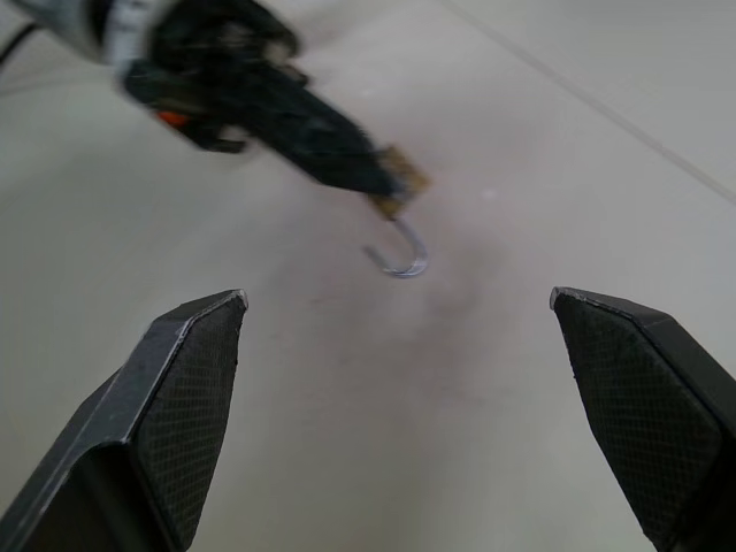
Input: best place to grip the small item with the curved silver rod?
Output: By its blocky tan body
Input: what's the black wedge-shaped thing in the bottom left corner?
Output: It's one of the fingers of the gripper the camera is mounted on.
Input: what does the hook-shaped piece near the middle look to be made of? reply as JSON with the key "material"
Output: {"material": "metal"}
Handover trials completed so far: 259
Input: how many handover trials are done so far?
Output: 259 handover trials have been completed so far.
Input: I'm checking: the spot at [612, 383] further than 0.11 meters from the camera? Return a boolean.
Output: false
